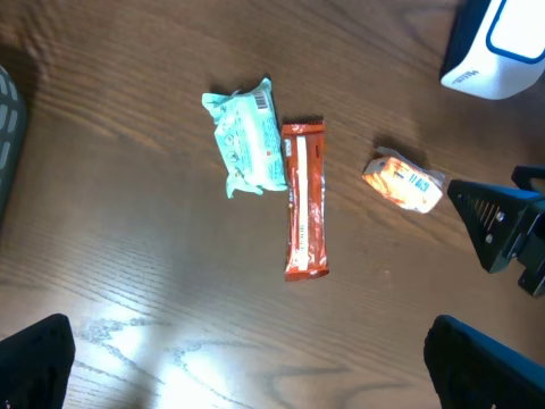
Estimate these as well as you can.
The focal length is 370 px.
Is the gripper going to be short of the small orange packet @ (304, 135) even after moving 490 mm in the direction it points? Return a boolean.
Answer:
false
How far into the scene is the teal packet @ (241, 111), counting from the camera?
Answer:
385 mm
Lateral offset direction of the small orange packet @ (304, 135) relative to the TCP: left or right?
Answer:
right
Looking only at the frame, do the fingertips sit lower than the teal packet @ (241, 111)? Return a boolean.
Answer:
true
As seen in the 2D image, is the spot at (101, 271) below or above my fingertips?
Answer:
above
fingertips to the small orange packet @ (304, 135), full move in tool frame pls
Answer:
right by 64 mm, down by 40 mm and forward by 333 mm
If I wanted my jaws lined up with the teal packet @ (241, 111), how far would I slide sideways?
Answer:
left by 7 mm
